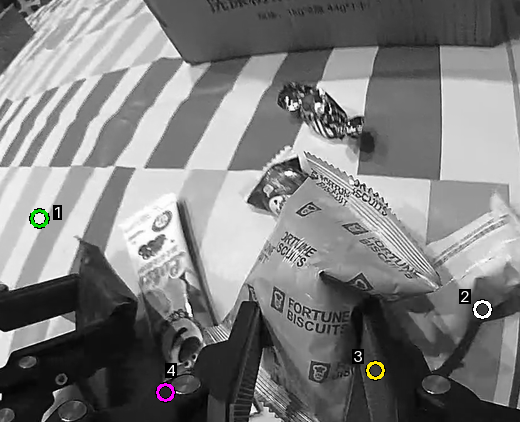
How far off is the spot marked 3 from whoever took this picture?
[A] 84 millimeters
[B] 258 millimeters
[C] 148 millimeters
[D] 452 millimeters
[A]
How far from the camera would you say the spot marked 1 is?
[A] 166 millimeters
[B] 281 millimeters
[B]
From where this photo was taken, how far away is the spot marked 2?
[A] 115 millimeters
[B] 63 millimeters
[A]
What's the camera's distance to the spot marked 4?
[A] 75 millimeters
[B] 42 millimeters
[A]
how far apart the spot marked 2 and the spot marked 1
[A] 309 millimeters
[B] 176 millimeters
[A]
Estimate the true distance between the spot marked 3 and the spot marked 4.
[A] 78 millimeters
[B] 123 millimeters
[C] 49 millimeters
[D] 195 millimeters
[C]
